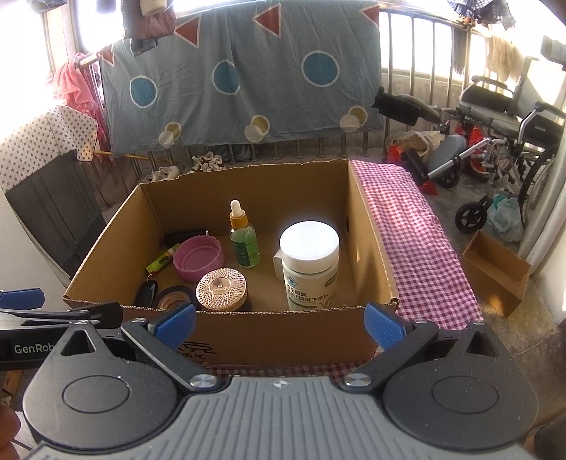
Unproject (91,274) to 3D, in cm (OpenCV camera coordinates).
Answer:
(-20.7, 3.6, 23.5)

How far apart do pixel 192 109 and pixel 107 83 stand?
0.650m

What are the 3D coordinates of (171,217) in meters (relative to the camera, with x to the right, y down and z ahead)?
(-0.166, -0.036, 0.377)

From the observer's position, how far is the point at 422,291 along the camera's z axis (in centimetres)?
28.8

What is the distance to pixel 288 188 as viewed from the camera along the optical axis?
34.0 cm

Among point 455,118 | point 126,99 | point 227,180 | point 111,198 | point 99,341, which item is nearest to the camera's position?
point 99,341

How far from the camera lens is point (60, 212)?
2.877 feet

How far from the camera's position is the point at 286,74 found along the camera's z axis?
4.048ft

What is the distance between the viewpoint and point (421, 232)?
1.176 ft

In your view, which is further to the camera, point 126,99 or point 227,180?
point 126,99

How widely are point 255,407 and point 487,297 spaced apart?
40.59 inches

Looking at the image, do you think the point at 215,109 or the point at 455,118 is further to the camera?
the point at 215,109

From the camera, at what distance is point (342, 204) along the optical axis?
34.8cm

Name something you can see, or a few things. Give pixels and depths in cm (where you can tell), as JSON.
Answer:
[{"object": "purple checked cloth", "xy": [417, 233], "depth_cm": 36.0}, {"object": "green dropper bottle", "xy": [243, 237], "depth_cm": 30.9}, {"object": "wheelchair", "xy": [509, 116]}, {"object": "open cardboard box", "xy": [268, 335], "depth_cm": 19.3}, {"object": "pink lid", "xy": [198, 258], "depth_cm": 34.7}, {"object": "rose-gold jar lid", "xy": [220, 289], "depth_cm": 26.5}]

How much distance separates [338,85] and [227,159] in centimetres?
81.6

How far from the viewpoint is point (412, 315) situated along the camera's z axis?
268mm

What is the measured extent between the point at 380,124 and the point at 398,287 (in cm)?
142.9

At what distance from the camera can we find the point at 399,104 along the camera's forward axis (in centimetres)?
91.4
